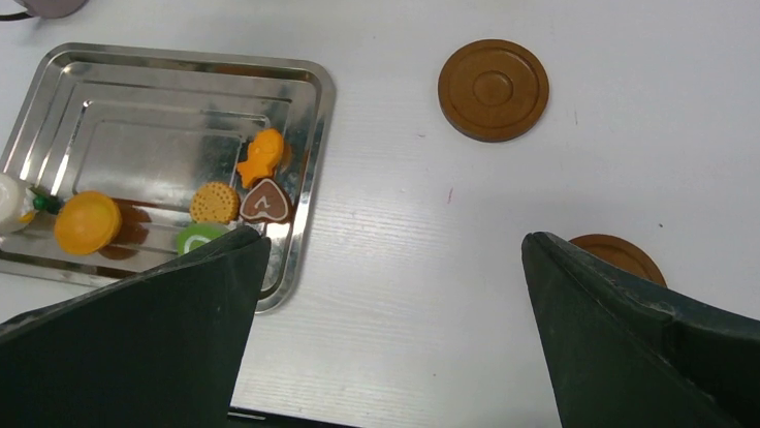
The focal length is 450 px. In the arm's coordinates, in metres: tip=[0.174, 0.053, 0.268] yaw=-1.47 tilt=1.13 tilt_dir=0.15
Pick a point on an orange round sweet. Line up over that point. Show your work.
Orange round sweet: pixel (89, 218)
Spot straight below the gripper: (424, 270)
Offset right in the picture ≈ -0.317 m
Offset up in the picture ≈ 0.045 m
Picture right, in the arm's axes = (cos(yaw), sin(yaw)) = (cos(-1.47), sin(-1.47)) = (0.101, -0.995)
Picture up, in the arm's axes = (-sin(yaw), cos(yaw)) = (0.995, 0.101)
Move = offset right × picture right + offset up × picture up = -0.317 × (0.101, -0.995) + 0.045 × (0.995, 0.101) = (0.013, 0.320) m
New position = tip + move = (0.174, 0.053) + (0.013, 0.320) = (0.187, 0.373) m
Length of the move = √(0.013² + 0.320²) = 0.320 m
Already lined up (within 0.02 m)? 0.320 ≥ 0.02, so no
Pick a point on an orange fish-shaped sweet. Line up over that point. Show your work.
Orange fish-shaped sweet: pixel (256, 169)
Spot straight below the gripper: (424, 270)
Offset right in the picture ≈ -0.164 m
Offset up in the picture ≈ 0.097 m
Picture right, in the arm's axes = (cos(yaw), sin(yaw)) = (cos(-1.47), sin(-1.47)) = (0.101, -0.995)
Picture up, in the arm's axes = (-sin(yaw), cos(yaw)) = (0.995, 0.101)
Move = offset right × picture right + offset up × picture up = -0.164 × (0.101, -0.995) + 0.097 × (0.995, 0.101) = (0.080, 0.173) m
New position = tip + move = (0.174, 0.053) + (0.080, 0.173) = (0.254, 0.226) m
Length of the move = √(0.080² + 0.173²) = 0.191 m
Already lined up (within 0.02 m)? 0.191 ≥ 0.02, so no
